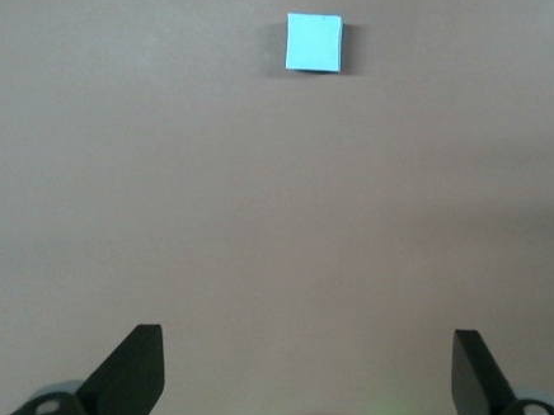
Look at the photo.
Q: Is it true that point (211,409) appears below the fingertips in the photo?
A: Yes.
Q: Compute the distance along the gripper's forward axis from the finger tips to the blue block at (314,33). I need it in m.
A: In the pointing direction, the distance still to close between the jaws and the blue block at (314,33) is 0.397 m.
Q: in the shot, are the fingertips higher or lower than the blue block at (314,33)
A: In the shot, the fingertips appear lower than the blue block at (314,33).
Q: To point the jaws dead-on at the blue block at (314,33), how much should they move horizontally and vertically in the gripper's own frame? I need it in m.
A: To center the blue block at (314,33) on the tool axis, the gripper moves 0.018 m to the left and 0.181 m up.
